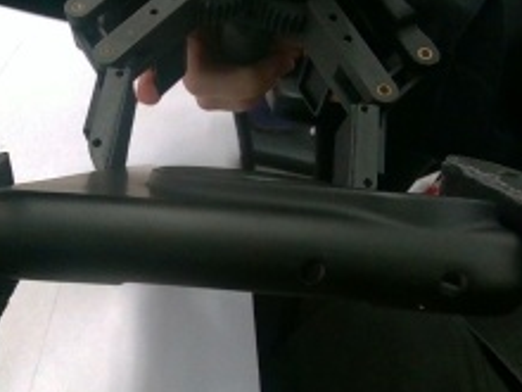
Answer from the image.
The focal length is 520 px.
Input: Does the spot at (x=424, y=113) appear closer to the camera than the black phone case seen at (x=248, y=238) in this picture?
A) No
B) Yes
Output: A
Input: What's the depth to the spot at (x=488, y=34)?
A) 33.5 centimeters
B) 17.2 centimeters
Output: A
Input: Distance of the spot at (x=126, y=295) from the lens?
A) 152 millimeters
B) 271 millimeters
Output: B
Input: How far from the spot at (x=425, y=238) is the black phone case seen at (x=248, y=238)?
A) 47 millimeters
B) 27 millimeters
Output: B
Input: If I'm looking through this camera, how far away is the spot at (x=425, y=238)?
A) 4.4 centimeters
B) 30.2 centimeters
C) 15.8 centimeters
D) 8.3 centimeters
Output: D
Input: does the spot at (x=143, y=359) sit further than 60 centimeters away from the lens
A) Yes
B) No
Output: B
